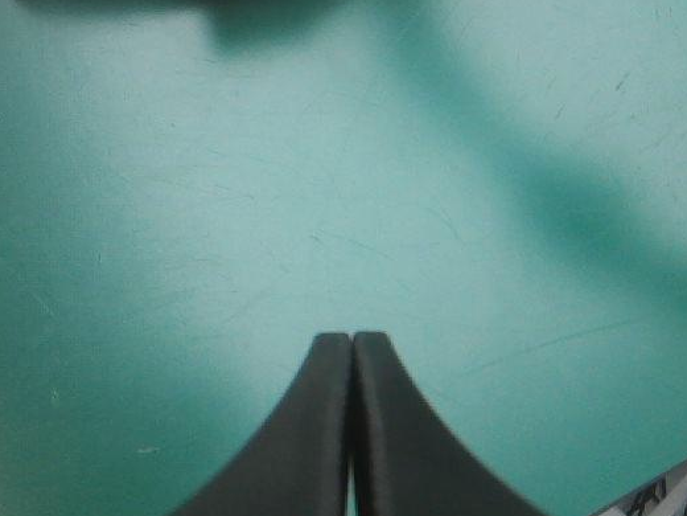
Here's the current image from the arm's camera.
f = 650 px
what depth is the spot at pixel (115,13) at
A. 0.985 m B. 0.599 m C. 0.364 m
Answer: C
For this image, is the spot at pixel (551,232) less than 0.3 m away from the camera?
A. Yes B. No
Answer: B
